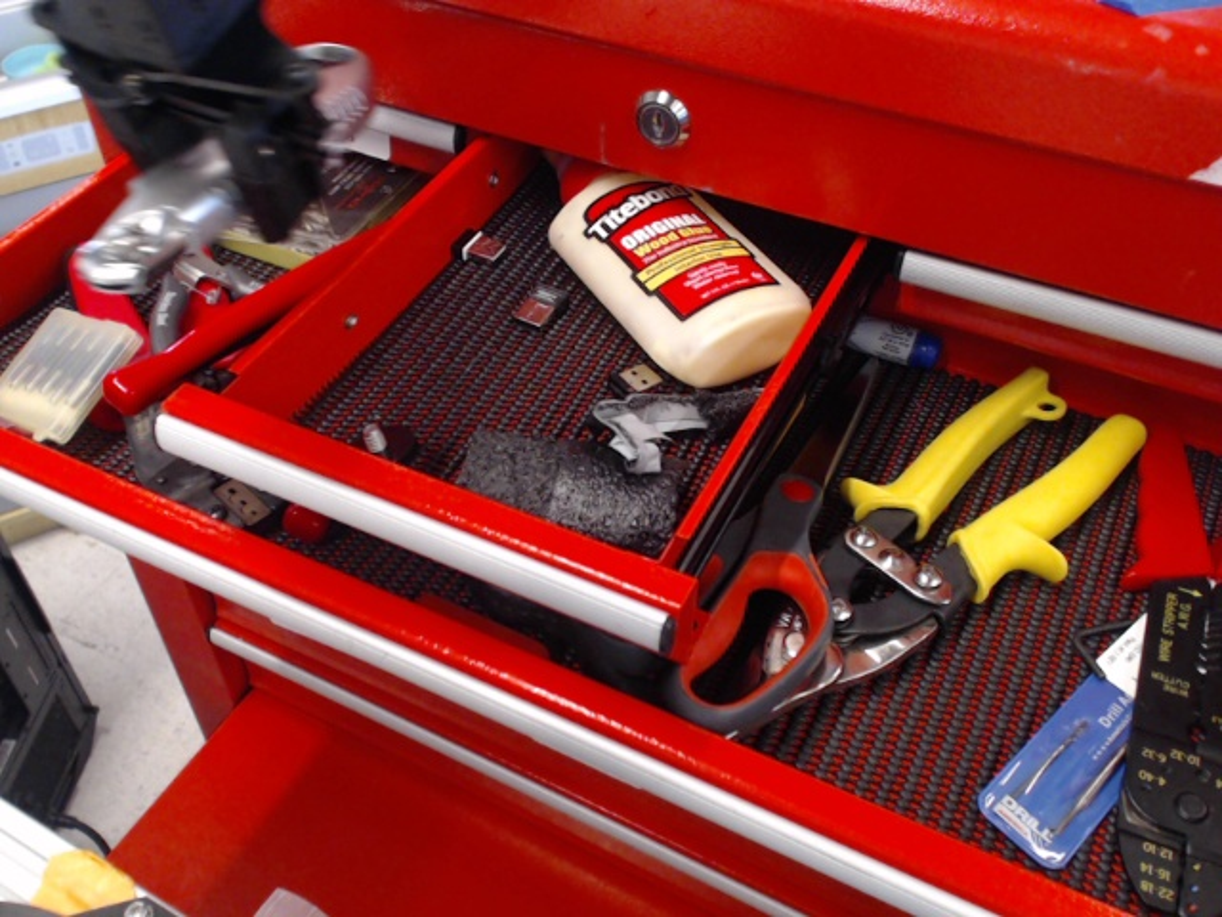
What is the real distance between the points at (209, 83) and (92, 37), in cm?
4.4
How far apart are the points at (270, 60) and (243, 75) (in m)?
0.009
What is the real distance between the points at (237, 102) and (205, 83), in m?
0.011
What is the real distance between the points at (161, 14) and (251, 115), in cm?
3.6
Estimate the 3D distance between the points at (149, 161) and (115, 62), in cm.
3.9
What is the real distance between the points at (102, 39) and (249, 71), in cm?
5.0
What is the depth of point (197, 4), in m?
0.322
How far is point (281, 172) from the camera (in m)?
0.352
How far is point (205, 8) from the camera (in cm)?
32.5
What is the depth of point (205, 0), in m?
0.324
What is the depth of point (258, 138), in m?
0.337
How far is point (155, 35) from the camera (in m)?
0.317
